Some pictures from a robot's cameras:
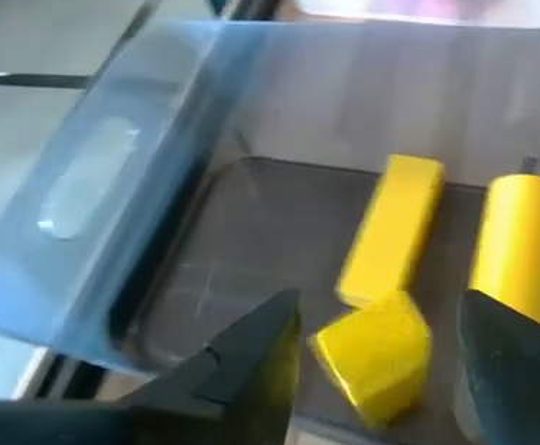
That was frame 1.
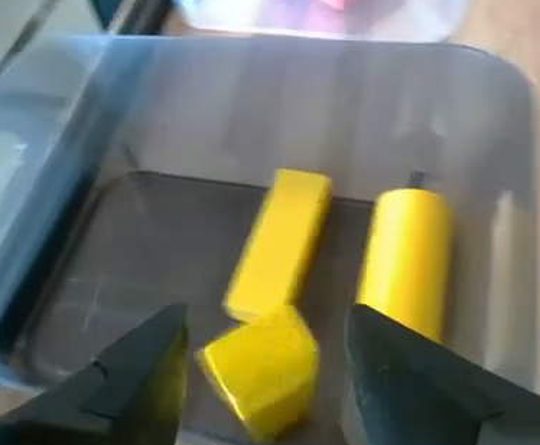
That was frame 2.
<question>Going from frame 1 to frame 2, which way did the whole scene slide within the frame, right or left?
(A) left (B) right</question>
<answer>(A)</answer>
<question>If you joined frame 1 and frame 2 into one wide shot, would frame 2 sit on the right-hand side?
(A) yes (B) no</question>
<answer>(A)</answer>
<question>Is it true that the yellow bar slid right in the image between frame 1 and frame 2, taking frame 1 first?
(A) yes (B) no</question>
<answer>(B)</answer>
